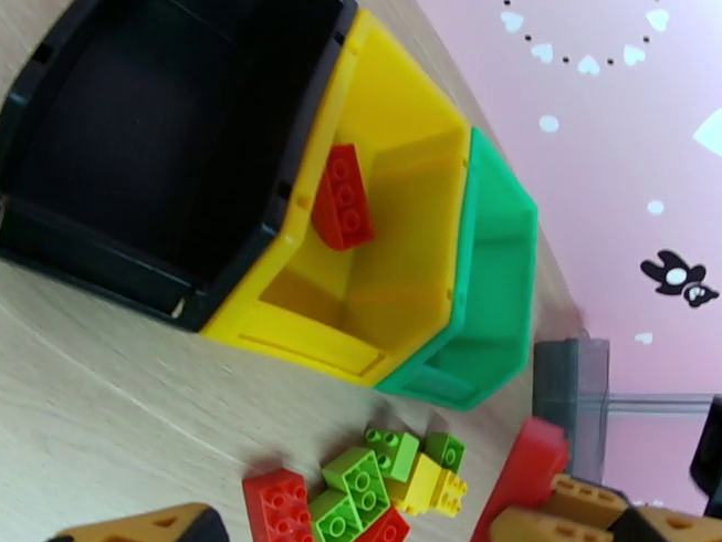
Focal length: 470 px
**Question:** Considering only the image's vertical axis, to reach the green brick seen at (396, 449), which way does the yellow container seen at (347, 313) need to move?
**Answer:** down

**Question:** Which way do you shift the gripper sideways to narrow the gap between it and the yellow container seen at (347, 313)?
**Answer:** left

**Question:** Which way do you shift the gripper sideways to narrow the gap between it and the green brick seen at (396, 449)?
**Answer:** left

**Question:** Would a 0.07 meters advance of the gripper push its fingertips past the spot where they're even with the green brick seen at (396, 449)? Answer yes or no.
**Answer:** No.

